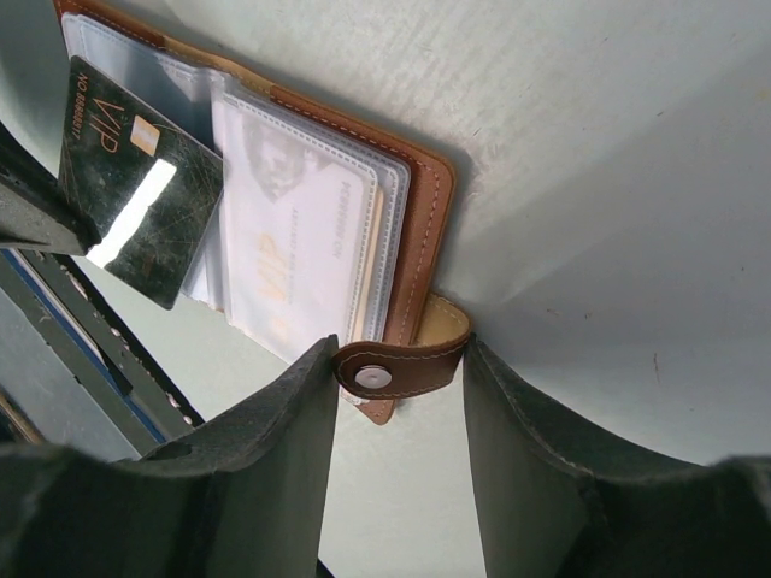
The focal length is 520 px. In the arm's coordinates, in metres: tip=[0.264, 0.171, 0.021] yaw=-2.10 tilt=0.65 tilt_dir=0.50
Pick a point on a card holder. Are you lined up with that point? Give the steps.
Card holder: pixel (417, 352)
Spot straight below the gripper: (406, 341)
Gap right in the image ≈ 0.012 m
Gap up in the image ≈ 0.013 m, ignoring height (the point only appears below the landing spot because of the viewpoint)
Image right, in the arm's axes = (cos(yaw), sin(yaw)) = (cos(-2.10), sin(-2.10)) = (-0.505, -0.863)
Image up, in the arm's axes = (-sin(yaw), cos(yaw)) = (0.863, -0.505)
Move = gap right × image right + gap up × image up = 0.012 × (-0.505, -0.863) + 0.013 × (0.863, -0.505) = (0.005, -0.017) m
Goal = tip + move = (0.264, 0.171) + (0.005, -0.017) = (0.269, 0.154) m
Length of the move = √(0.005² + (-0.017)²) = 0.018 m
Lined up (within 0.02 m)? 0.018 < 0.02, so yes
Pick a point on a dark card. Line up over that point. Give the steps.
Dark card: pixel (140, 175)
Spot straight below the gripper: (406, 341)
Gap right in the image ≈ -0.096 m
Gap up in the image ≈ 0.035 m
Image right, in the arm's axes = (cos(yaw), sin(yaw)) = (cos(-2.10), sin(-2.10)) = (-0.505, -0.863)
Image up, in the arm's axes = (-sin(yaw), cos(yaw)) = (0.863, -0.505)
Move = gap right × image right + gap up × image up = -0.096 × (-0.505, -0.863) + 0.035 × (0.863, -0.505) = (0.079, 0.065) m
Goal = tip + move = (0.264, 0.171) + (0.079, 0.065) = (0.343, 0.236) m
Length of the move = √(0.079² + 0.065²) = 0.102 m
Lined up before the move (within 0.02 m)? 0.102 ≥ 0.02, so no
